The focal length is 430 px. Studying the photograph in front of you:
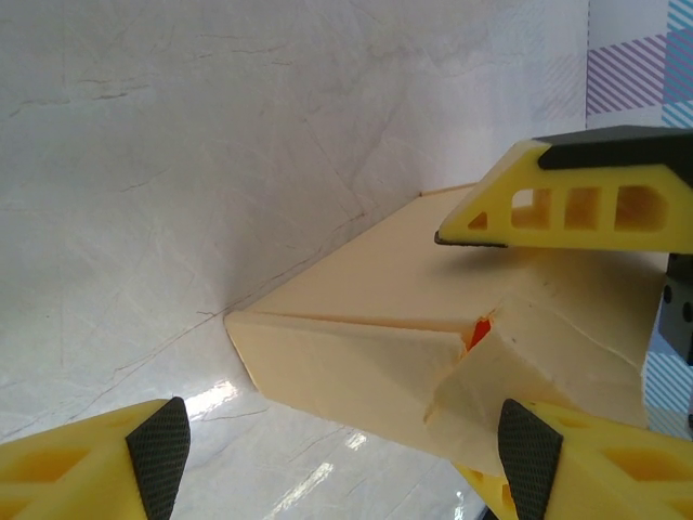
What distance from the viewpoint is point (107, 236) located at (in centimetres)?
13.0

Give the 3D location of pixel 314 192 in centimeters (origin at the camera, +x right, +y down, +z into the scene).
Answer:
(-1.2, -3.1, 19.4)

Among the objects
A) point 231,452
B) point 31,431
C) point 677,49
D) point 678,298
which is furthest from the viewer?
point 677,49

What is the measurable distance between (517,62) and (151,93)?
0.336 meters

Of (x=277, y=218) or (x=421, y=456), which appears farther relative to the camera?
(x=421, y=456)

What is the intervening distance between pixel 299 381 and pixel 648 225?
0.369 feet

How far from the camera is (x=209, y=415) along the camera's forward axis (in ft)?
0.528

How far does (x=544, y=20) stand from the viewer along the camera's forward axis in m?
0.409

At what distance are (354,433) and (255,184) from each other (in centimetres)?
14.5

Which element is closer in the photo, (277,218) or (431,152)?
(277,218)

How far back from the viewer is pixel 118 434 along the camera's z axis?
7.1cm

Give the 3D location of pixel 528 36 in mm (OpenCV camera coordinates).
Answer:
(171, -204, 382)

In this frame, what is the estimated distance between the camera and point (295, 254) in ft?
0.617

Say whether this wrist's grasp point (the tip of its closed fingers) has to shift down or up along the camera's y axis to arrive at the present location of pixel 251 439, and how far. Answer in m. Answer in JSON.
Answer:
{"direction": "down", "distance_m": 0.039}

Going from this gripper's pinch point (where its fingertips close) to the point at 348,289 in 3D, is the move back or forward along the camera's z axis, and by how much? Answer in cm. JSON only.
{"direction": "forward", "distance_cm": 5.5}

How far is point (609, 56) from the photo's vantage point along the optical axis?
586mm

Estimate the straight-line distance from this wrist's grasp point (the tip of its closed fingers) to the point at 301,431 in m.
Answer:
0.117

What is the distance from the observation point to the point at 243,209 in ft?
0.544

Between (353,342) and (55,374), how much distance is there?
8.6cm

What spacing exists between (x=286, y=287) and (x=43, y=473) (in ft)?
0.372

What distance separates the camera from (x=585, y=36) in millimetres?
526

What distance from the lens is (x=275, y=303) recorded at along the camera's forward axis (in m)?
0.160

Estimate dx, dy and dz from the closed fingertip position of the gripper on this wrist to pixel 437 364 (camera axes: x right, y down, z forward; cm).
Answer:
(2.3, -1.0, 1.0)

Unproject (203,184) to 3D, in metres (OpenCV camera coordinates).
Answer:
(-0.049, -0.028, 0.152)

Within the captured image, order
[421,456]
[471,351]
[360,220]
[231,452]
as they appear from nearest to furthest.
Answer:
[471,351] < [231,452] < [360,220] < [421,456]

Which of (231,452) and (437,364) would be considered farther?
(231,452)

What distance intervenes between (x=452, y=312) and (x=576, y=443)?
0.043 m
